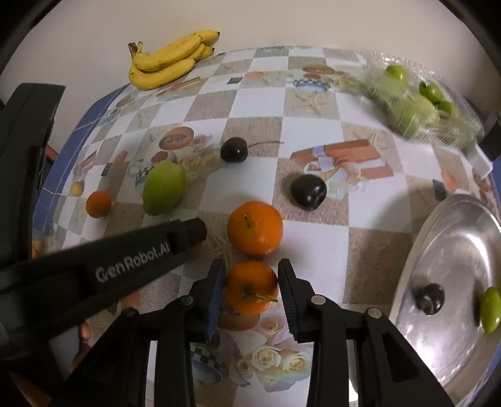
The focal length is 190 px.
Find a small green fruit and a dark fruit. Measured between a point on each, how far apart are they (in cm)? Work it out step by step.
Small green fruit: pixel (166, 182), depth ≈ 15.6 cm
Dark fruit: pixel (308, 190), depth ≈ 13.5 cm
Gap in the image plane ≈ 11.7 cm
Depth gap = 15.6 - 13.5 = 2.1 cm
Total distance = √(gap in the image plane² + depth gap²) = √(11.7² + 2.1²) = 11.9 cm
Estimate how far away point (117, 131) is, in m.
0.272
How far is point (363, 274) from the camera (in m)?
0.125
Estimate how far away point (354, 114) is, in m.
0.180
